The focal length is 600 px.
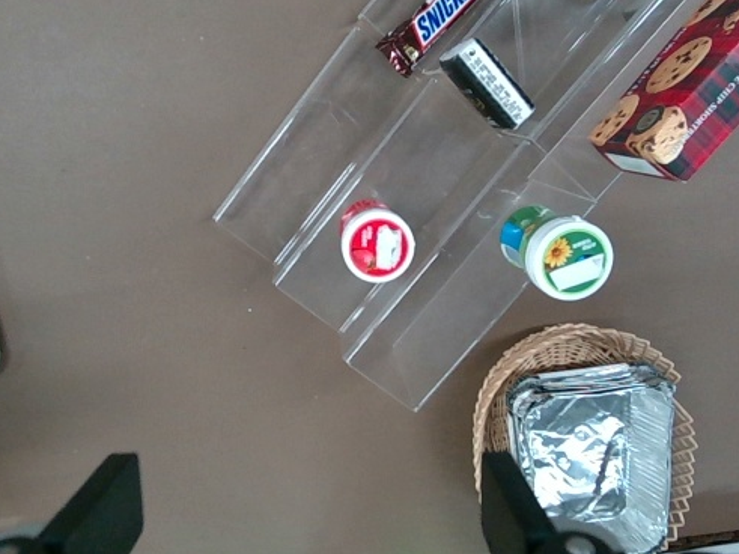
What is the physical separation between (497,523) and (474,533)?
2.107 feet

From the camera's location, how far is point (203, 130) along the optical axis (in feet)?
1.81

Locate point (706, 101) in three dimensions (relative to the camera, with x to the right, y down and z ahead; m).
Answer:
(0.199, -0.104, 0.356)

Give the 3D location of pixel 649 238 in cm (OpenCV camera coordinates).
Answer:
(28.4, -3.9, 61.6)

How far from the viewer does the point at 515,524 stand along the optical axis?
0.11 meters

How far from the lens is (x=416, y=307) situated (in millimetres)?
599

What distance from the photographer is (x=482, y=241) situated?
1.722 feet

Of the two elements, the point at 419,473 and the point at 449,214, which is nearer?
the point at 449,214

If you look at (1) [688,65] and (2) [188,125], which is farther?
(2) [188,125]

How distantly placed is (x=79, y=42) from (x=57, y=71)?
0.03 meters

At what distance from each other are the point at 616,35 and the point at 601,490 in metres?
0.44

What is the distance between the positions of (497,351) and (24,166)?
19.73 inches

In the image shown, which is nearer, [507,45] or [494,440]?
[507,45]

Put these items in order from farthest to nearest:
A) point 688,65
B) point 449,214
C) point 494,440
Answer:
point 494,440
point 449,214
point 688,65

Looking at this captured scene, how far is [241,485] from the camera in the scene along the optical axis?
653 mm

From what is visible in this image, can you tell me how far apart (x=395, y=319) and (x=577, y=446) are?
0.724 feet

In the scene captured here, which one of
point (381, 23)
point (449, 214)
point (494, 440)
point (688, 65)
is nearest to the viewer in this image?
point (688, 65)

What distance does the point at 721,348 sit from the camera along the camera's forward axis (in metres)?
0.66

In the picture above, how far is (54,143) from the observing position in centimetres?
54.3

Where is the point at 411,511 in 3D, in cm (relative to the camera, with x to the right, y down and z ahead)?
(4.6, 26.0, 67.8)

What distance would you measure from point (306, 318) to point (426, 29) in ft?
0.98

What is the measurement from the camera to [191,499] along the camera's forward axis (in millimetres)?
652

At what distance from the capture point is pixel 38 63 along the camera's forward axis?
1.715 ft
